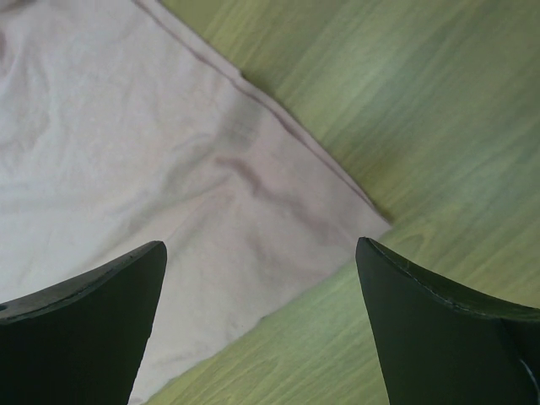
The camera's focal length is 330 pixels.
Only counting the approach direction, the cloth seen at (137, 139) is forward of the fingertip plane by 13 cm.
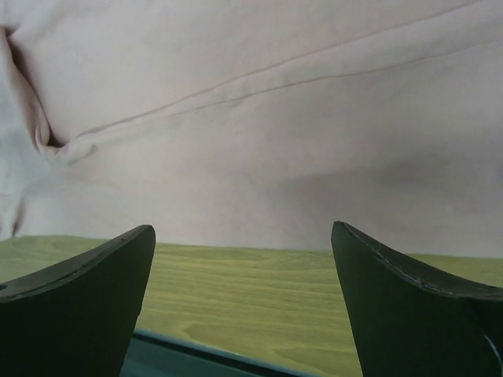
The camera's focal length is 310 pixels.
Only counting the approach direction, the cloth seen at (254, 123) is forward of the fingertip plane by 8 cm.
